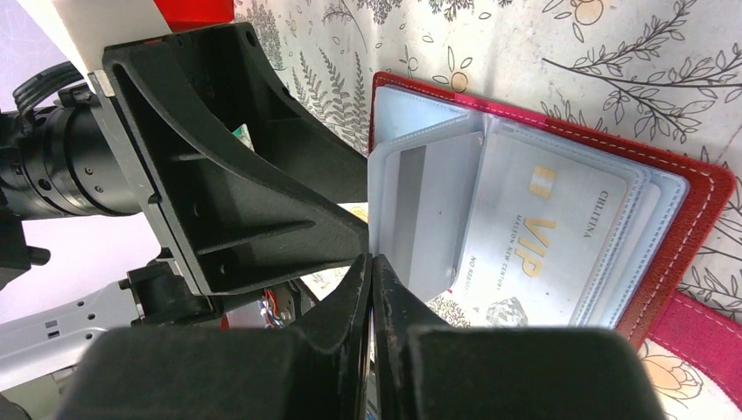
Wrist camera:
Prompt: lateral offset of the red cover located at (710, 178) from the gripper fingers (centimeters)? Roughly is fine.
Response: Right by 10 cm.

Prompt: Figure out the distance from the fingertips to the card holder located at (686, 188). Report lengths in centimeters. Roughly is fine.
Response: 10 cm.

